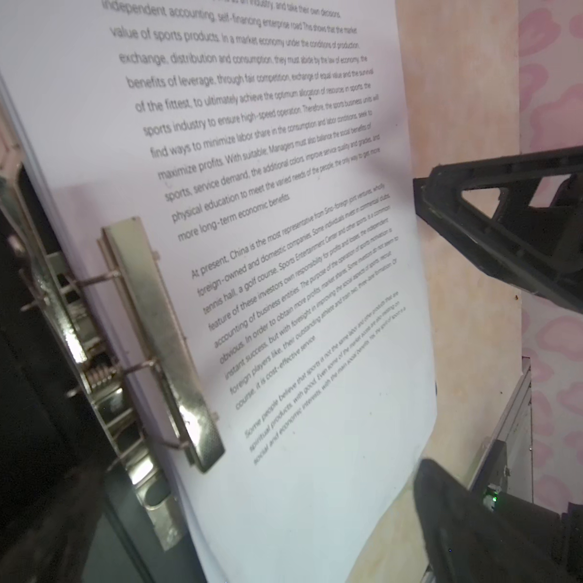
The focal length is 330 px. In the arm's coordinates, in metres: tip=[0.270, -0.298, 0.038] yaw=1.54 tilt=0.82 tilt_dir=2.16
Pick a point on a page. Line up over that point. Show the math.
Page: at (216, 120)
Where the gripper would land: (219, 458)
Error right in the image: about 0.007 m
Error up in the image: about 0.107 m
Image right, in the arm's axes = (cos(yaw), sin(yaw)) = (cos(1.54), sin(1.54)) = (0.031, 1.000)
Image up, in the arm's axes = (-sin(yaw), cos(yaw)) = (-1.000, 0.031)
Move = error right * image right + error up * image up = 0.007 * (0.031, 1.000) + 0.107 * (-1.000, 0.031) = (-0.107, 0.010) m
Target = tip + move = (0.270, -0.298) + (-0.107, 0.010) = (0.163, -0.288) m
Distance to move = sqrt((-0.107)^2 + 0.010^2) = 0.107 m
Already lined up (within 0.02 m)? 0.107 >= 0.02, so no
